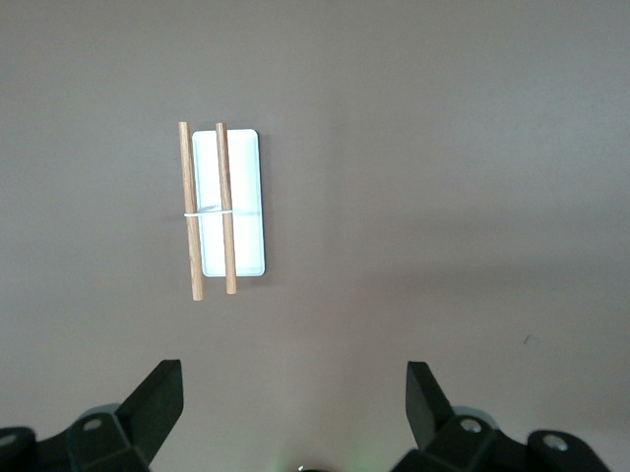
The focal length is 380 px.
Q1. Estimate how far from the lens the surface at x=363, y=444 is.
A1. 69.3 cm

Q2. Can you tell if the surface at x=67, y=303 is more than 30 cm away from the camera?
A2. yes

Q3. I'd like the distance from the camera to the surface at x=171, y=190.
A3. 63.6 cm

